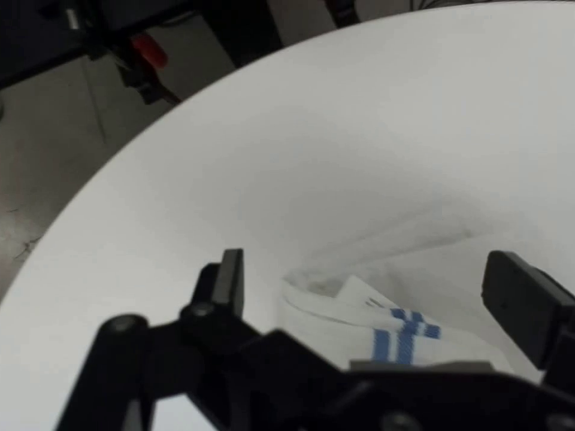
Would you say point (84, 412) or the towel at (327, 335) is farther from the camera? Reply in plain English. I'd go with the towel at (327, 335).
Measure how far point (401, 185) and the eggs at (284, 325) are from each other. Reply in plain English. No eggs in view, so I can't say.
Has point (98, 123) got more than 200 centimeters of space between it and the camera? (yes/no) No
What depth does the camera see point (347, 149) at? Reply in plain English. About 34 centimeters.
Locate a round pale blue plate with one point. This photo doesn't show any round pale blue plate.
